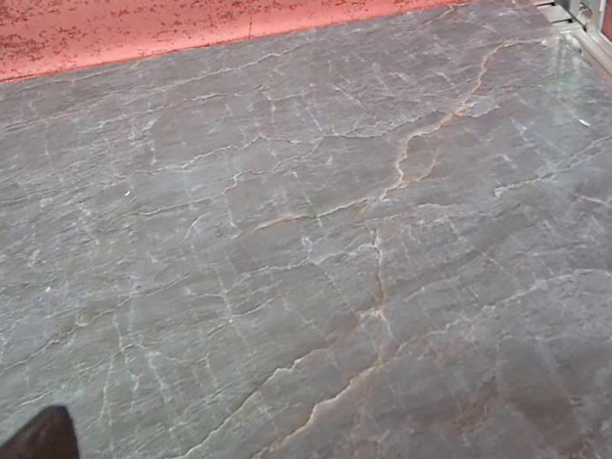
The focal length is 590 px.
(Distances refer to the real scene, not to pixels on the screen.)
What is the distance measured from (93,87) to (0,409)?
22.3 centimetres

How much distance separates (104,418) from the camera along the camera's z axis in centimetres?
25.3

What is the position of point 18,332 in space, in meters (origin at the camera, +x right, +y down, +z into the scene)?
(-0.125, 0.039, 0.287)

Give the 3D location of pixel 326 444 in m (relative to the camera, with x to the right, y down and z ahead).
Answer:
(0.009, 0.070, 0.233)

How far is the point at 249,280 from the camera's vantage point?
28.7cm

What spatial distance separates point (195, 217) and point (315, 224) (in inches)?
2.50

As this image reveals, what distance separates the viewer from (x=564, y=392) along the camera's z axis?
229 millimetres

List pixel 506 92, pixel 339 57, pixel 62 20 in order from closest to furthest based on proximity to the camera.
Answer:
pixel 506 92 < pixel 339 57 < pixel 62 20

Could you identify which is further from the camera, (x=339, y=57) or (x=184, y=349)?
(x=339, y=57)

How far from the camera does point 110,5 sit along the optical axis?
44.3cm

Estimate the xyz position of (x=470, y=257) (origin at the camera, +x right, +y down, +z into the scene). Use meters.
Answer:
(0.077, 0.010, 0.276)

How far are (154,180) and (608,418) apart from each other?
9.69 inches

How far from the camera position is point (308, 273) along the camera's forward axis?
0.284 metres

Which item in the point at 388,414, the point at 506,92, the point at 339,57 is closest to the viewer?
the point at 388,414

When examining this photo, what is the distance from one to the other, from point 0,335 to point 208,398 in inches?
4.11

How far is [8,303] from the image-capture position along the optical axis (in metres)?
0.299

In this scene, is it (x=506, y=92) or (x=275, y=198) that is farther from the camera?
(x=506, y=92)

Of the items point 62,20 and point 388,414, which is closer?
point 388,414

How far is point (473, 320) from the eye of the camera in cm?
25.5

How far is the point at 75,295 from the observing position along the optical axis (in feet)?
0.972

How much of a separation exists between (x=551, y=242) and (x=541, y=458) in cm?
9.4

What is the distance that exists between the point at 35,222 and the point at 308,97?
0.168m

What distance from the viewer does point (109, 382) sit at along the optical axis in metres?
0.264
